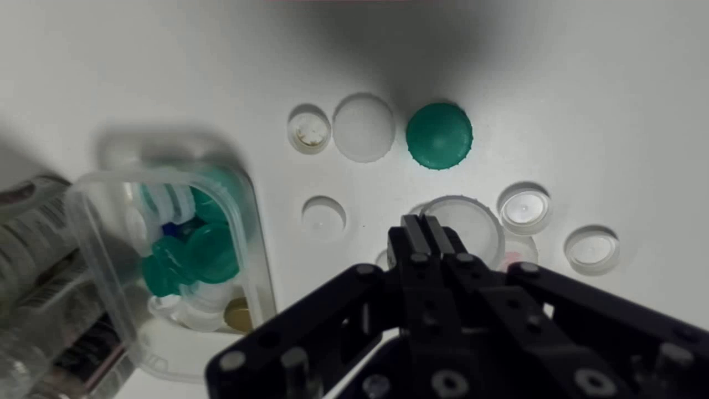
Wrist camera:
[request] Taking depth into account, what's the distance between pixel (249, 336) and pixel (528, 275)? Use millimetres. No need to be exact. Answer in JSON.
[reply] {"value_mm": 86}
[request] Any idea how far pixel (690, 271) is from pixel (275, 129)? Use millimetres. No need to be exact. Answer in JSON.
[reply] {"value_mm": 290}
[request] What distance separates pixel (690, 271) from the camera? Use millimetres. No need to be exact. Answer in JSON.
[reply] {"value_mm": 251}
